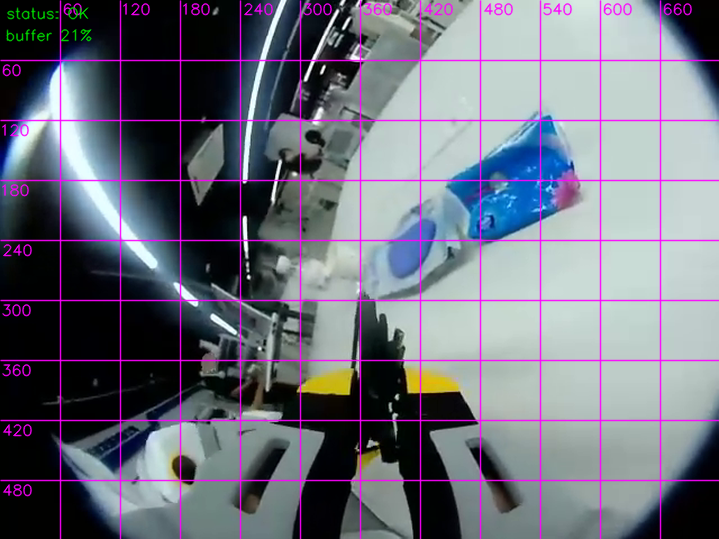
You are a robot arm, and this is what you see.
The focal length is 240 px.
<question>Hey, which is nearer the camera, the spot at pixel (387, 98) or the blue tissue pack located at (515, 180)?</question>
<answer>the blue tissue pack located at (515, 180)</answer>
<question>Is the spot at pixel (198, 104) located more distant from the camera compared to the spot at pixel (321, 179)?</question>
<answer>no</answer>
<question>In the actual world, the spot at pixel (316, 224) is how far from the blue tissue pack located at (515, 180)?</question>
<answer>526 centimeters</answer>
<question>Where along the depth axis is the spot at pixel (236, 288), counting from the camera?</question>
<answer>501 centimeters</answer>
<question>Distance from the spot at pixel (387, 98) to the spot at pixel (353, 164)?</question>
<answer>38 centimeters</answer>
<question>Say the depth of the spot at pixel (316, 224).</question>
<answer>519 centimeters</answer>
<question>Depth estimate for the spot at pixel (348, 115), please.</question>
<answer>313 centimeters</answer>
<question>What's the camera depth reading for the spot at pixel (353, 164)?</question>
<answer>105 centimeters</answer>
